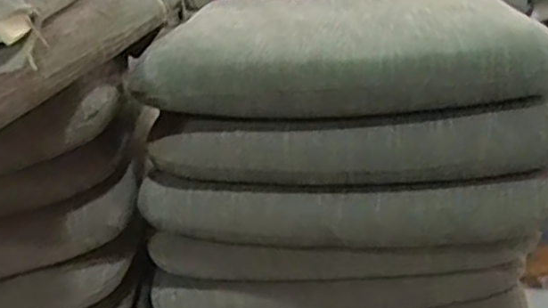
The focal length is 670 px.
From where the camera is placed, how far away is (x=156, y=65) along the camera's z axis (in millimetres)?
654

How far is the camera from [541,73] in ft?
2.042

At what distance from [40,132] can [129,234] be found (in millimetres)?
180

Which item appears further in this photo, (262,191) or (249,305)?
(249,305)

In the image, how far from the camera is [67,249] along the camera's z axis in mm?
704

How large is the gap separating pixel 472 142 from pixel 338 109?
0.127 m

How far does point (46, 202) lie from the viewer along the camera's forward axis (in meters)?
0.700

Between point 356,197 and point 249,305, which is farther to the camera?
point 249,305

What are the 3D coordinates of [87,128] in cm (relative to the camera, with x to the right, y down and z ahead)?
(-17.6, -2.4, 64.4)

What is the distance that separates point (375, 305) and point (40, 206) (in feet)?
1.228

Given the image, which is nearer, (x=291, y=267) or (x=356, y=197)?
(x=356, y=197)

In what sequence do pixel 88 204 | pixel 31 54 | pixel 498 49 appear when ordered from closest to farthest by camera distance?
pixel 31 54 < pixel 498 49 < pixel 88 204

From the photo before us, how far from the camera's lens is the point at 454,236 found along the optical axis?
63.8cm

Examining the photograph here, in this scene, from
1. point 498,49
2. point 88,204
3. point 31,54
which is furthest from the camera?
point 88,204

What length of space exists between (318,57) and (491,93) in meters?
0.164

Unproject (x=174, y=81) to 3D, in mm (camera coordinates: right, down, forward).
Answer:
(-96, -70, 648)

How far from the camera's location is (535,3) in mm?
979

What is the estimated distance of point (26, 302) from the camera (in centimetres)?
71.4

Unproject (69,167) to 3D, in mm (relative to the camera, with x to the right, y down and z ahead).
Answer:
(-210, 14, 699)

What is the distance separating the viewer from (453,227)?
0.632 m

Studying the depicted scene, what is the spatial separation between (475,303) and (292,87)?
1.124 feet

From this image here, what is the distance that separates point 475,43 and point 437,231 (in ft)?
0.593

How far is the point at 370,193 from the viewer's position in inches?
24.83
